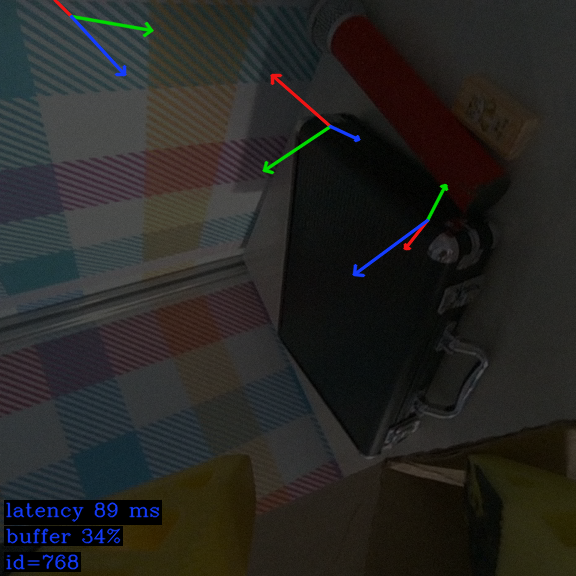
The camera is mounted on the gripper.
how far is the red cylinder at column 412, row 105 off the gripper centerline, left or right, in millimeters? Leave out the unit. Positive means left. -43
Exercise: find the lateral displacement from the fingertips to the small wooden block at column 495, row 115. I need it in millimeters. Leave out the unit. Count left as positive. -93
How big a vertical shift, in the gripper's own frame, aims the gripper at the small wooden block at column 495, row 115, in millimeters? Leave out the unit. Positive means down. -40
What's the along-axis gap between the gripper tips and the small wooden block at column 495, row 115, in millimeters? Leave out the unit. 269
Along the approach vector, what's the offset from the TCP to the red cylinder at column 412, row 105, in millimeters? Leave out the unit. 308
